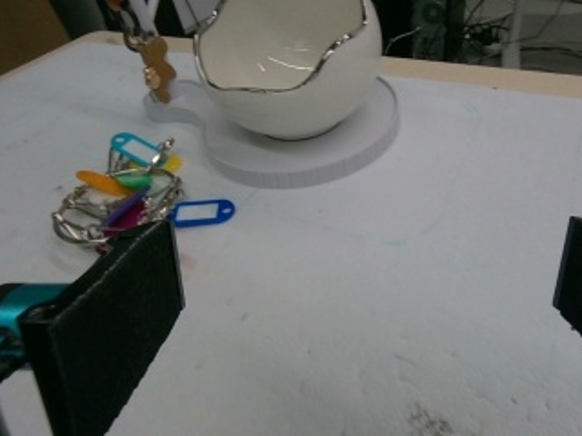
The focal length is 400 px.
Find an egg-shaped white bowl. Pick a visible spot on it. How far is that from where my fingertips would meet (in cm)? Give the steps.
Where the fingertips would meet: at (356, 247), depth ~ 11.2 cm
Egg-shaped white bowl: at (290, 51), depth ~ 33.0 cm
Ahead = object depth - fingertip depth = 33.0 - 11.2 = 21.8 cm
Right of the fingertips ~ -3.8 cm
Down from the fingertips ~ -14.8 cm
Straight-line distance = sqrt(ahead**2 + right**2 + down**2) = sqrt(21.8**2 + (-3.8)**2 + (-14.8)**2) = 26.6 cm
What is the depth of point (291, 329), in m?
0.207
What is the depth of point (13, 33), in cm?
147.7
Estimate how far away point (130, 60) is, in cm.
50.2
